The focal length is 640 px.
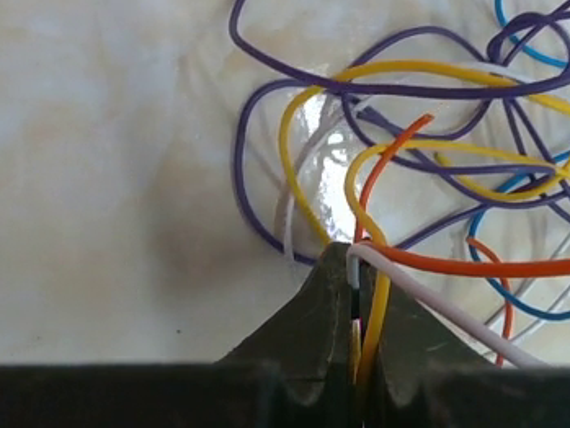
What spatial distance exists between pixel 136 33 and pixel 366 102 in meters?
0.06

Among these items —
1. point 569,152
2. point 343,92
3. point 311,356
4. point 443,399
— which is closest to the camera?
point 443,399

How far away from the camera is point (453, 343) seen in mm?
85

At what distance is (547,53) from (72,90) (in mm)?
128

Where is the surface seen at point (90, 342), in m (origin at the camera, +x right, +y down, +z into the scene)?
(-0.041, 0.027, 0.143)

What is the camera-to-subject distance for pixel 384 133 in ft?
0.53

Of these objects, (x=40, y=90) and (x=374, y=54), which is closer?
(x=40, y=90)

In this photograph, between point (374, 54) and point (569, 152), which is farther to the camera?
point (569, 152)

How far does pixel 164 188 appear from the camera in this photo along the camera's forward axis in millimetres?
145

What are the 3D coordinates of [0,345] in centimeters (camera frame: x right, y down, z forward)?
(-5.7, 2.6, 13.8)

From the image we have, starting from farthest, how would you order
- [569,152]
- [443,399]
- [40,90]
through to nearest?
[569,152]
[40,90]
[443,399]

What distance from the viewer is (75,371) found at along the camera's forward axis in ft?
0.12

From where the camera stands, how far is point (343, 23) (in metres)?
0.15

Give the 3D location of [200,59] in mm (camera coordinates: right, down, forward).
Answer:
(-19, -35, 145)

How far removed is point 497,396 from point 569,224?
0.17 m

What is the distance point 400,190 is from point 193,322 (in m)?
0.06

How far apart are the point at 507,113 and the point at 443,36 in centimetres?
2.9

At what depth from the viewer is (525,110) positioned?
175 mm

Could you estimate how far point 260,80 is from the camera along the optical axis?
0.15 m

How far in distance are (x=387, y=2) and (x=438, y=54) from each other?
2.0 cm

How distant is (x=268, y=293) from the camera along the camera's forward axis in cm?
15.5

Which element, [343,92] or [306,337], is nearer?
[306,337]

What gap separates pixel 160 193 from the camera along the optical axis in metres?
0.14
